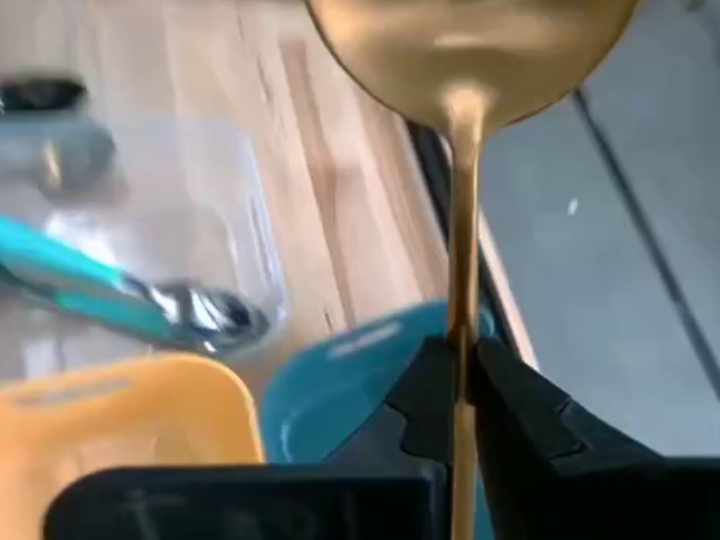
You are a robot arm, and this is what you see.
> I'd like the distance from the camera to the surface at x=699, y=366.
About 62.4 inches.
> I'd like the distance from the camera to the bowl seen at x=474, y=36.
About 3.9 inches.
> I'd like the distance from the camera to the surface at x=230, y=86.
About 16.1 inches.
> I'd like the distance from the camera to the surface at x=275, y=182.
About 15.1 inches.
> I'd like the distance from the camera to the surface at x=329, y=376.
About 11.3 inches.
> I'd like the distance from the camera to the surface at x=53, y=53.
About 15.0 inches.
